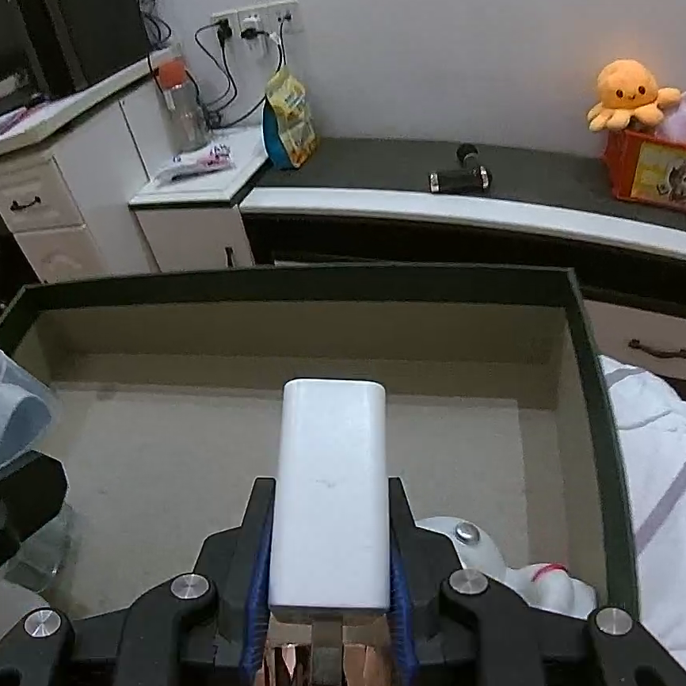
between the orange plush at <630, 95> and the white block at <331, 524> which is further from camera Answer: the orange plush
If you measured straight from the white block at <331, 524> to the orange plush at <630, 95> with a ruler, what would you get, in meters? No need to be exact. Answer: 1.02 metres
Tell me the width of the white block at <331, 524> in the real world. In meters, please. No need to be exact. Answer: 0.02 metres
